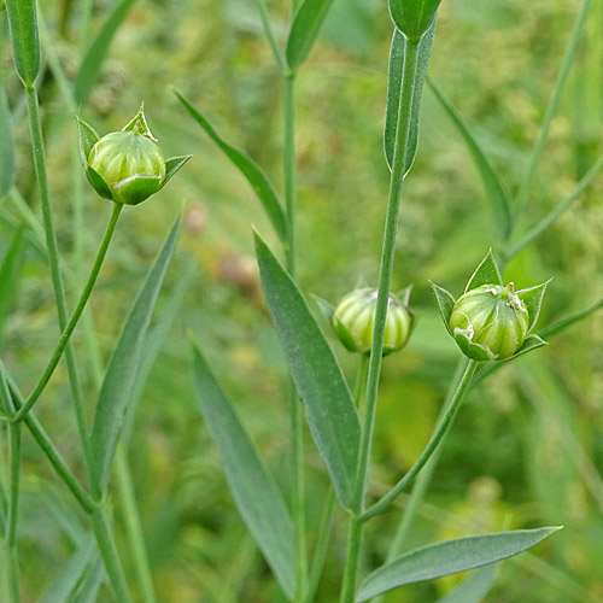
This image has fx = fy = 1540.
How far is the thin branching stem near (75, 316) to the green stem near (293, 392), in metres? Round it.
0.04

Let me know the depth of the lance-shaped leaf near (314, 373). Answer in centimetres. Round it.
14

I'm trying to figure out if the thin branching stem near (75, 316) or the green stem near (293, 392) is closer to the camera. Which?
thin branching stem

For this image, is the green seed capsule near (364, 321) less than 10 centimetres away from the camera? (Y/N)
N

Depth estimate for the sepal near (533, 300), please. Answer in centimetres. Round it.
13

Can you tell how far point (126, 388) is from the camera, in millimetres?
140

